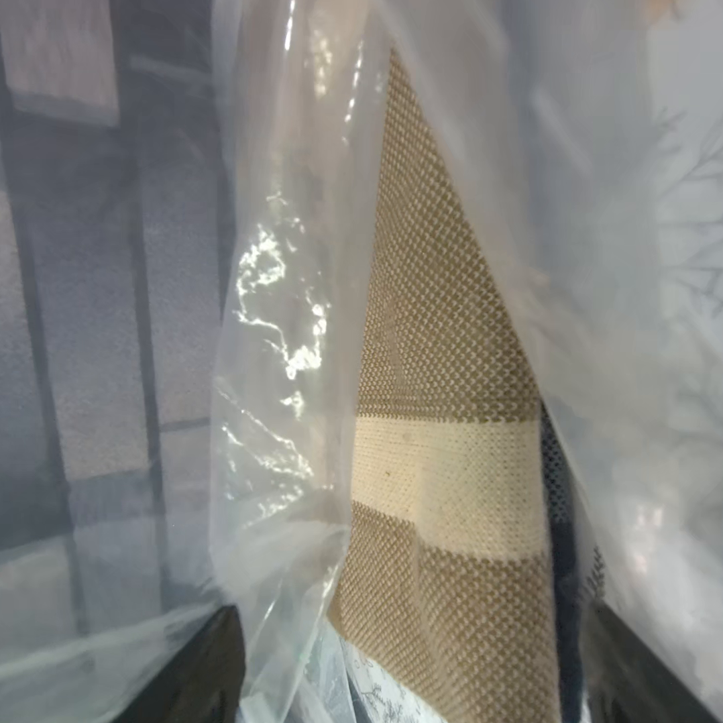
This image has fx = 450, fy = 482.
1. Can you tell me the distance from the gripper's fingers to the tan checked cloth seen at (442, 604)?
24 millimeters.
